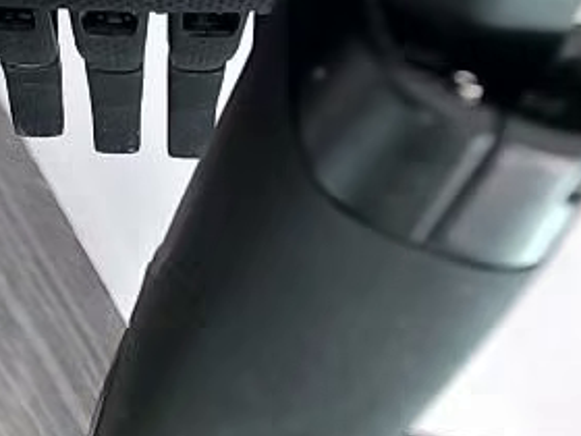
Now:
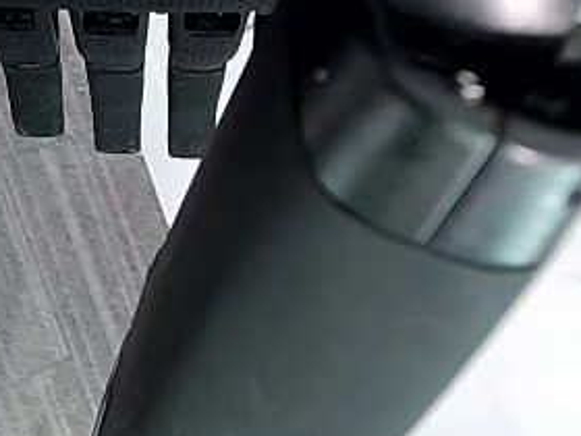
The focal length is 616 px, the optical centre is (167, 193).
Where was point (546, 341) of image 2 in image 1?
hidden
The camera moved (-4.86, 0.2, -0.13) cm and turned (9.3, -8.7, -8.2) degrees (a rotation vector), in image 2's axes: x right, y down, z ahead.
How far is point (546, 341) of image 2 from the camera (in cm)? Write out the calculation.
Match in image 1: hidden, so can't triangulate
Depth by eye: about 33.8 cm
